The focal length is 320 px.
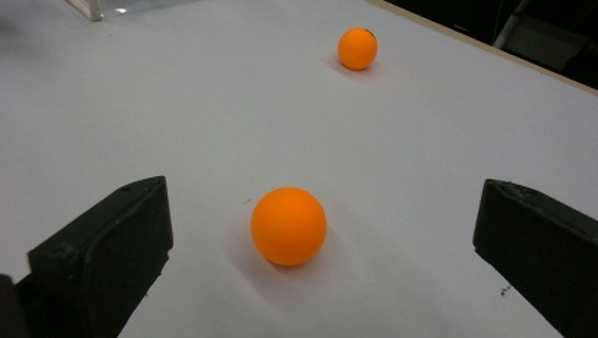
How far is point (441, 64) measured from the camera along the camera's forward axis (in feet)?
1.18

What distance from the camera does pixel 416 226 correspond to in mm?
198

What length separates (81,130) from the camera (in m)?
0.22

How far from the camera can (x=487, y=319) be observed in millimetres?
163

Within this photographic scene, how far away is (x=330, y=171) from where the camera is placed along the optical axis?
22.1cm

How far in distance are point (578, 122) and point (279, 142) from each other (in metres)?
0.30

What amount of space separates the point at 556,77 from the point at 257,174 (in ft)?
1.29

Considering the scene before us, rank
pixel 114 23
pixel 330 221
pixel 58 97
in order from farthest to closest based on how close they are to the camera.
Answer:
pixel 114 23
pixel 58 97
pixel 330 221

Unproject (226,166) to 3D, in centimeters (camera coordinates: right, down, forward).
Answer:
(-4.9, -0.1, 21.1)

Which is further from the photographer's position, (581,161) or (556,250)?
(581,161)

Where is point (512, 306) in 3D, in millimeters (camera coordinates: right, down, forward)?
(115, 75, 169)

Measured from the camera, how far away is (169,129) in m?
0.23

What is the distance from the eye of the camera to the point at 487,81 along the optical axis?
345mm

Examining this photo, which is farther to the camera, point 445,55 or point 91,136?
point 445,55

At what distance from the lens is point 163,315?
14.3 centimetres

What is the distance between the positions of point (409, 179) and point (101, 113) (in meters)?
0.23

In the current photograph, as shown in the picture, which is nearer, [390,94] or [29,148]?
[29,148]

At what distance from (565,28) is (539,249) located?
44.00 inches

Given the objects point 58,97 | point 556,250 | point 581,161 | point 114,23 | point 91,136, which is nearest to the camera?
point 556,250

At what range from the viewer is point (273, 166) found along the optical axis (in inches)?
8.53

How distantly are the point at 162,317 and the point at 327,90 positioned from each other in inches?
8.79

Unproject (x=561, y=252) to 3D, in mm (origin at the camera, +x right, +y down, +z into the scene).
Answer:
(56, 18, 67)
